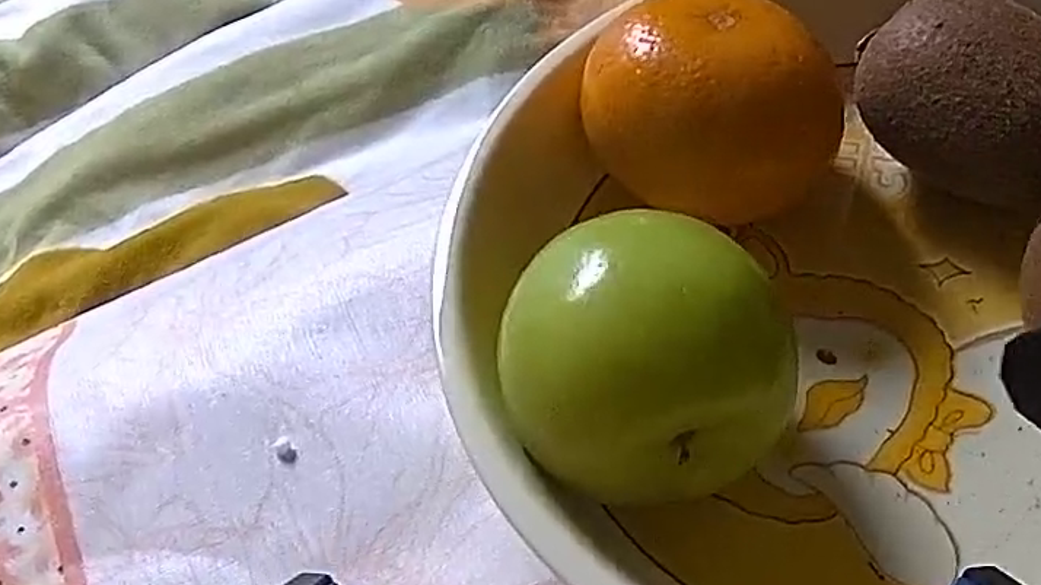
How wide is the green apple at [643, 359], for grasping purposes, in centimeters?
roughly 5.3 cm
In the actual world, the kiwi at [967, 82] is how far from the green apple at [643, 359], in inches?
It's about 4.0 in.
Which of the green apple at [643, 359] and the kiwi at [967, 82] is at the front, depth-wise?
It looks like the green apple is nearer.
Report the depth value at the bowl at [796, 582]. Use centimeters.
20.5 cm from the camera.
